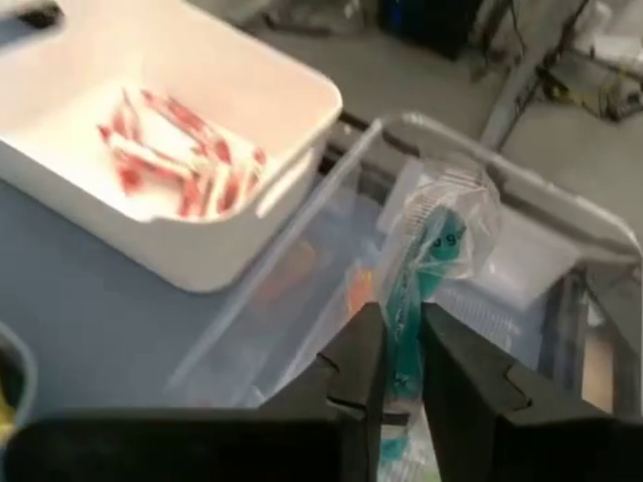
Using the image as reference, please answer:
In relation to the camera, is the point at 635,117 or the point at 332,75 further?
the point at 635,117

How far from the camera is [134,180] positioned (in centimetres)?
29.1

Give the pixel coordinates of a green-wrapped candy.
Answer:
[430,241]

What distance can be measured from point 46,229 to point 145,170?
0.065 metres

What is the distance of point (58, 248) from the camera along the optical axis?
0.262 meters

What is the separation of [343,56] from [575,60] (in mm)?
1342

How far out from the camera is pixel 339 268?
11.30 inches

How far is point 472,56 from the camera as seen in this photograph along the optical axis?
2.192 meters

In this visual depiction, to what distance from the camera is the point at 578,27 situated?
2122mm

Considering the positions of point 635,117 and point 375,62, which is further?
point 635,117

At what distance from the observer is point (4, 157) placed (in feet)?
0.797

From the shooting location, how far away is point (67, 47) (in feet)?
0.994

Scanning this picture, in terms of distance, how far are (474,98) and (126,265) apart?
2.014 metres

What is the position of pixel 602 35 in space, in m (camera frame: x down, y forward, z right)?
(-1.100, 2.172, 1.498)

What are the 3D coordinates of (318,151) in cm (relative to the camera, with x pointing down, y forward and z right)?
(-5.4, 26.6, -0.1)

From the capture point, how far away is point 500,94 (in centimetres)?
200.2

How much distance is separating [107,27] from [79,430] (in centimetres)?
34.3

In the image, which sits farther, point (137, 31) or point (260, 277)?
point (137, 31)
